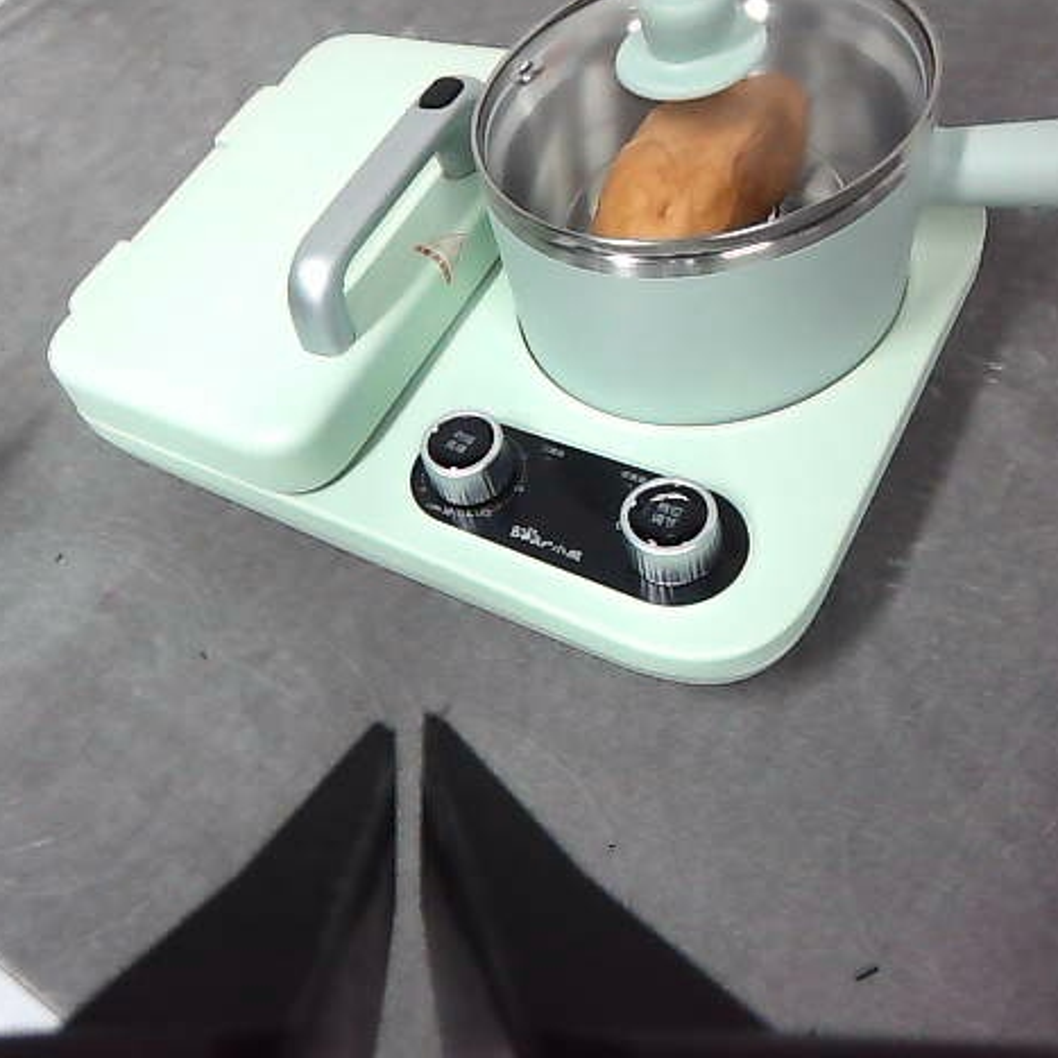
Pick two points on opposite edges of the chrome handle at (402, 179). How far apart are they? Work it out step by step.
Physical size: about 13.3 cm
Opposite edges: (297, 333), (473, 77)
Size in pixels = sqrt((473 - 297)^2 + (333 - 77)^2) = 311 px
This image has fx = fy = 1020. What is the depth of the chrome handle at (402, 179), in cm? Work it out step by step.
Depth = focal length * physical size / size in pixels = 1020 * 13.3 / 311 = 43.6 cm
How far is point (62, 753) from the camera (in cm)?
45.0
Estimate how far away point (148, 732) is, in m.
0.44
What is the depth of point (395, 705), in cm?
41.9
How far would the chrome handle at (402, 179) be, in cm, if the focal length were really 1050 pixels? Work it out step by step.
Depth = focal length * physical size / size in pixels = 1050 * 13.3 / 311 = 44.9 cm
